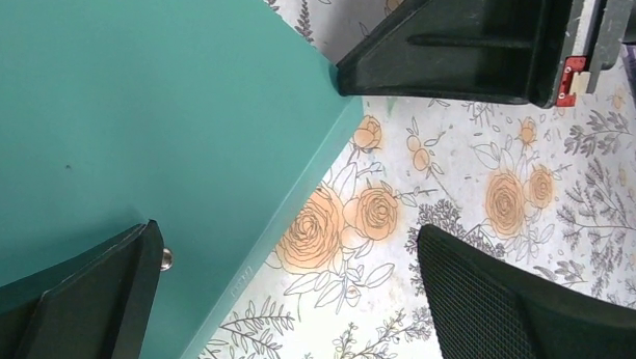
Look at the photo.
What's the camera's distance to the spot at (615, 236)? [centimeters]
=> 36.3 centimeters
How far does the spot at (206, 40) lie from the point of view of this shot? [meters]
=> 0.171 meters
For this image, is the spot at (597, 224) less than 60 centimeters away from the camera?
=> Yes
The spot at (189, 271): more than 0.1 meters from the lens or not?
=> Yes
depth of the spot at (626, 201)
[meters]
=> 0.375 meters
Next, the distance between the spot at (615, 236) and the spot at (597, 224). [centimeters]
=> 3.0 centimeters
